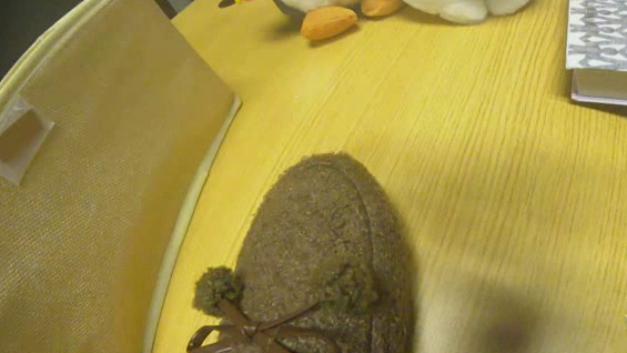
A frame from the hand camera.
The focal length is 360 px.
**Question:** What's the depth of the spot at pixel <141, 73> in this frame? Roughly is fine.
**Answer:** About 21 centimetres.

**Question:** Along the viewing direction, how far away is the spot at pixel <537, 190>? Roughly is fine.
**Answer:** The camera is 18 centimetres from the spot at pixel <537, 190>.

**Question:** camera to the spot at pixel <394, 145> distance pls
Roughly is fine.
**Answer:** It's 23 centimetres away.

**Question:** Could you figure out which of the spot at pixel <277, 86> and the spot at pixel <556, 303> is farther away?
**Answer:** Probably the spot at pixel <277, 86>.

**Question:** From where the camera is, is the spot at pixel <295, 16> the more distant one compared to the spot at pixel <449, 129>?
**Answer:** Yes.

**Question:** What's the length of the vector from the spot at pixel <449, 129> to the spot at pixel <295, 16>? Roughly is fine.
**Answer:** approx 19 centimetres

